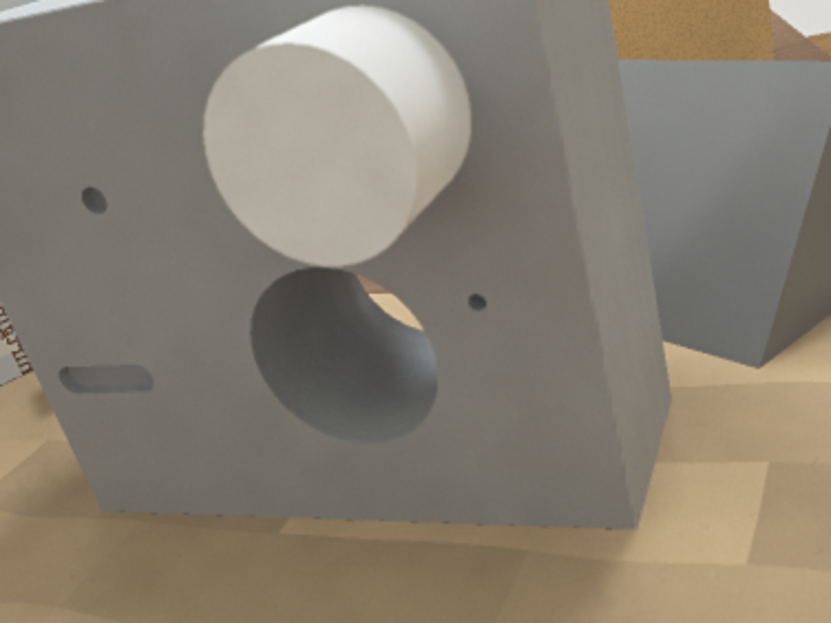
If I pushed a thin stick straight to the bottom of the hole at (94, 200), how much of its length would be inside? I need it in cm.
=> 0.4 centimeters.
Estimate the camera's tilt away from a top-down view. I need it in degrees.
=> 66 deg.
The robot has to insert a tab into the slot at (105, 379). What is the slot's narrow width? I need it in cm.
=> 0.9 centimeters.
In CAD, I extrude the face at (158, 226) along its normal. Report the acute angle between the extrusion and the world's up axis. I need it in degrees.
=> 90 deg.
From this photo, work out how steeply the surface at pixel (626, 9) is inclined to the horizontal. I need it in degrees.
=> 90 deg.
